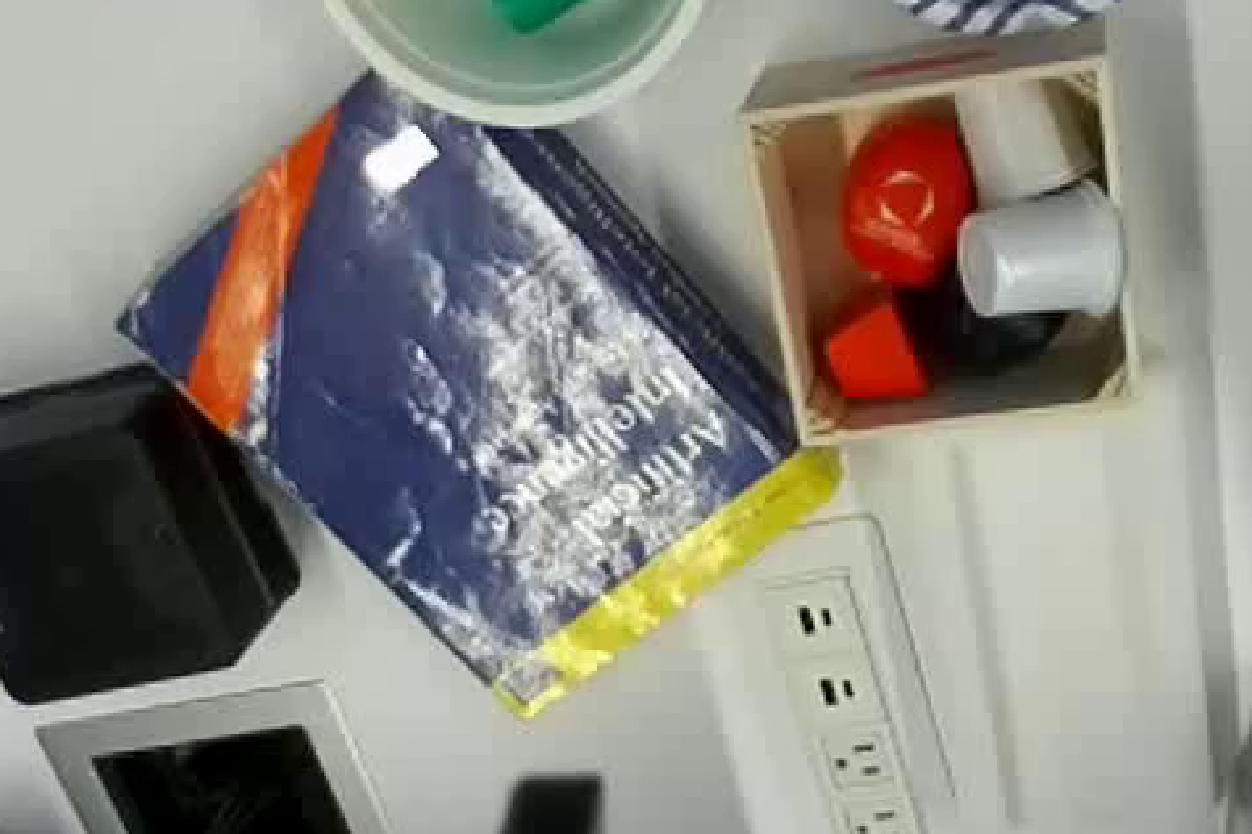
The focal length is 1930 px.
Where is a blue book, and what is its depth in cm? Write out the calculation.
Pixel: (435, 330)
Edge pixels: (273, 160), (687, 602)
Size in pixels = sqrt((687 - 273)**2 + (602 - 160)**2) = 606 px
Physical size ~ 24.4 cm
Depth = focal length * physical size / size in pixels = 1930 * 24.4 / 606 = 77.7 cm
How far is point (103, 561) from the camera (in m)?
0.82
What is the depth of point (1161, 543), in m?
0.83
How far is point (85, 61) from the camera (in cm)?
77.2
